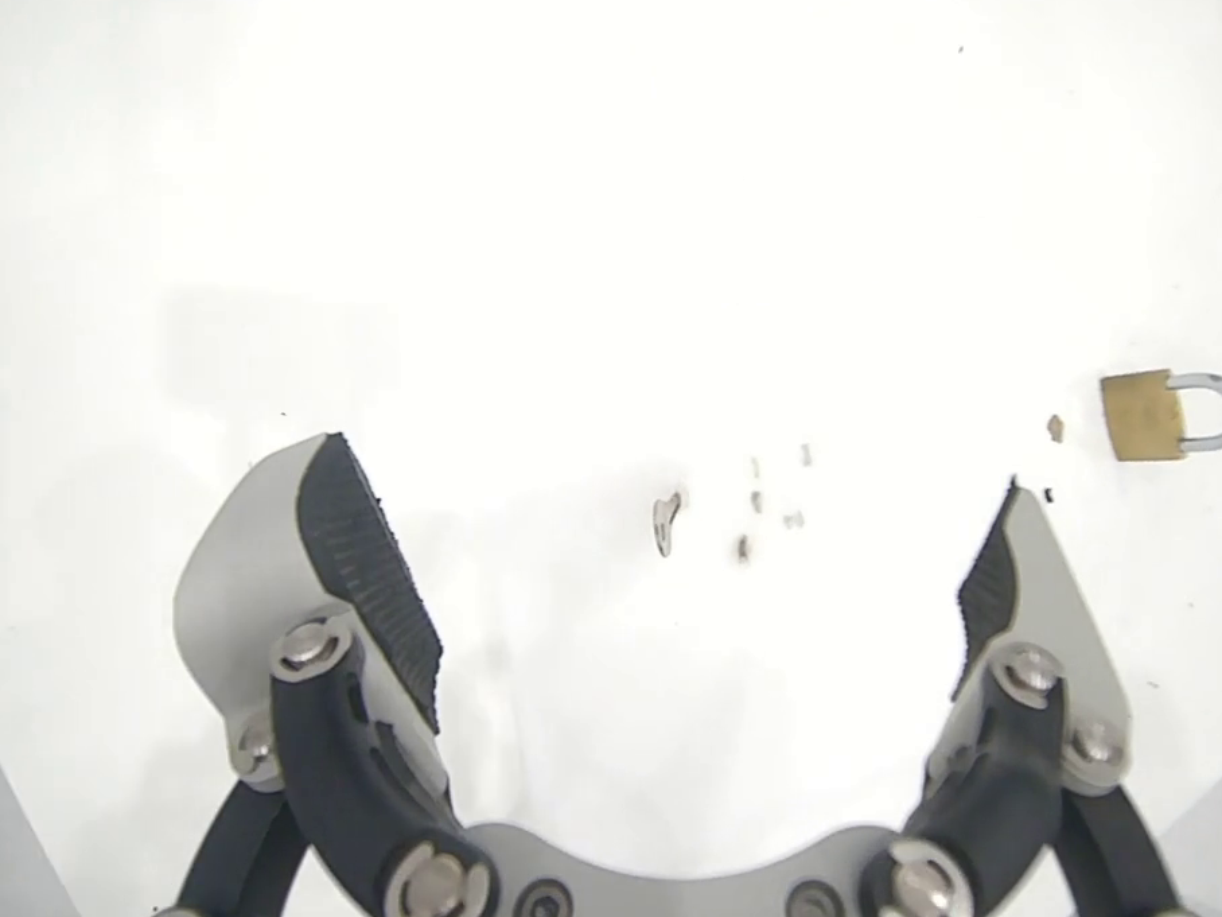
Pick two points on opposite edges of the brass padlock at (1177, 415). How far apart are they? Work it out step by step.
Real size: about 4.0 cm
Endpoints: (1173, 375), (1182, 458)
Apparent size = sqrt((1182 - 1173)^2 + (458 - 375)^2) = 83 px
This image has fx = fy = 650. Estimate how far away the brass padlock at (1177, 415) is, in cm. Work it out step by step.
Distance from the camera = focal length * real size / apparent size = 650 * 4.0 / 83 = 31.3 cm
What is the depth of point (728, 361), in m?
0.249
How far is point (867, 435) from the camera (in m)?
0.274
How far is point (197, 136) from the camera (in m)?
0.185
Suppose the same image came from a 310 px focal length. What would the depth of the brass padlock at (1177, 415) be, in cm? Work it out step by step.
Distance from the camera = focal length * real size / apparent size = 310 * 4.0 / 83 = 14.9 cm
